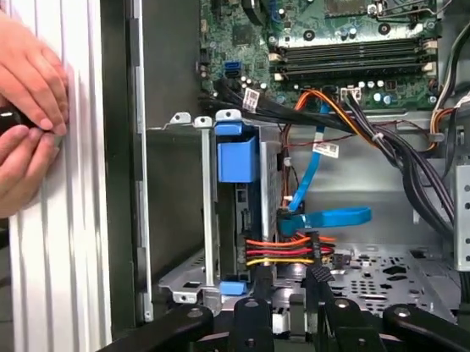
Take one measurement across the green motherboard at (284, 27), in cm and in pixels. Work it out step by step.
Physical size ≈ 24.6 cm
Edge pixels: (201, 27), (439, 27)
Size in pixels = 439 − 201 = 238 px
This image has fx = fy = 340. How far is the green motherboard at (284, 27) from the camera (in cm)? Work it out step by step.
Distance from the camera = focal length × physical size ÷ size in pixels = 340 × 24.6 ÷ 238 = 35.1 cm
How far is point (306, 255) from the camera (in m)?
0.224
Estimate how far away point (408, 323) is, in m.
0.103
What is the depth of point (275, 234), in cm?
26.2
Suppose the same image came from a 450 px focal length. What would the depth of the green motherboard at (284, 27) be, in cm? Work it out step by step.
Distance from the camera = focal length × physical size ÷ size in pixels = 450 × 24.6 ÷ 238 = 46.5 cm
